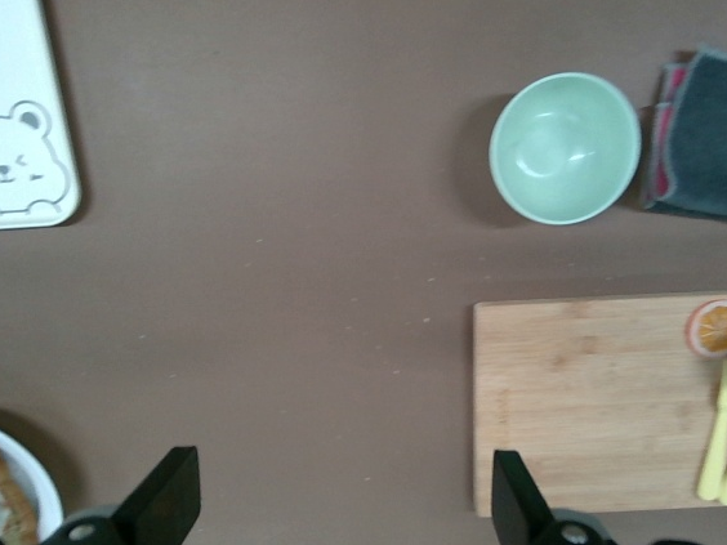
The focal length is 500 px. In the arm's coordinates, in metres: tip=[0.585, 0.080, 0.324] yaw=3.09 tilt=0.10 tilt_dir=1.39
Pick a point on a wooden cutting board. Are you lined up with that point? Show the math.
Wooden cutting board: at (591, 387)
Where the gripper would land: (373, 271)
Error right in the picture ≈ 0.214 m
Error up in the picture ≈ -0.115 m
Picture right, in the arm's axes = (cos(yaw), sin(yaw)) = (cos(3.09), sin(3.09)) = (-0.999, 0.052)
Picture up, in the arm's axes = (-sin(yaw), cos(yaw)) = (-0.052, -0.999)
Move = error right × picture right + error up × picture up = 0.214 × (-0.999, 0.052) + (-0.115) × (-0.052, -0.999) = (-0.208, 0.126) m
Target = tip + move = (0.585, 0.080) + (-0.208, 0.126) = (0.377, 0.206) m
Length of the move = √((-0.208)² + 0.126²) = 0.243 m
Lined up (within 0.02 m)? 0.243 ≥ 0.02, so no
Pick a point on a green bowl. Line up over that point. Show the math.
Green bowl: at (565, 146)
Where the gripper would land: (373, 271)
Error right in the picture ≈ 0.170 m
Error up in the picture ≈ 0.115 m
Picture right, in the arm's axes = (cos(yaw), sin(yaw)) = (cos(3.09), sin(3.09)) = (-0.999, 0.052)
Picture up, in the arm's axes = (-sin(yaw), cos(yaw)) = (-0.052, -0.999)
Move = error right × picture right + error up × picture up = 0.170 × (-0.999, 0.052) + 0.115 × (-0.052, -0.999) = (-0.176, -0.106) m
Target = tip + move = (0.585, 0.080) + (-0.176, -0.106) = (0.409, -0.026) m
Length of the move = √((-0.176)² + (-0.106)²) = 0.205 m
Lined up already (within 0.02 m)? 0.205 ≥ 0.02, so no
